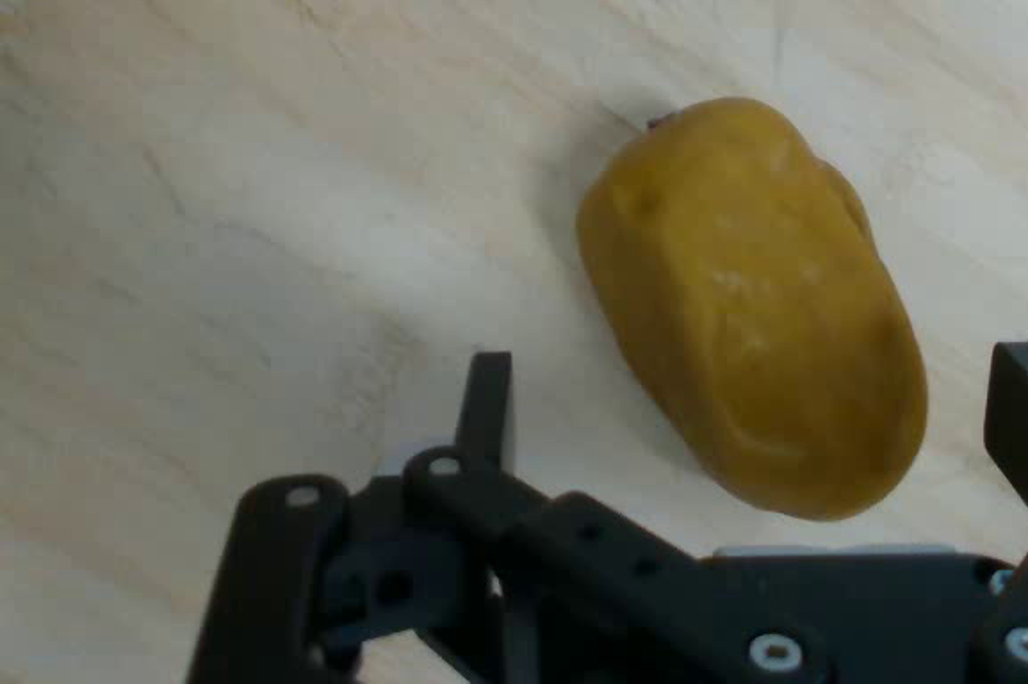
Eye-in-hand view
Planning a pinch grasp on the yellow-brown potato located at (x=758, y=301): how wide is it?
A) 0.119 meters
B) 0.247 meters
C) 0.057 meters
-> C
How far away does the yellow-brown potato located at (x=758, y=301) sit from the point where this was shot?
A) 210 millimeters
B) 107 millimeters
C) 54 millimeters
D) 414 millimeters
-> A
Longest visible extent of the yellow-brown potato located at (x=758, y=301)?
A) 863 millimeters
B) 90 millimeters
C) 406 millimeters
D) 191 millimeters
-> B
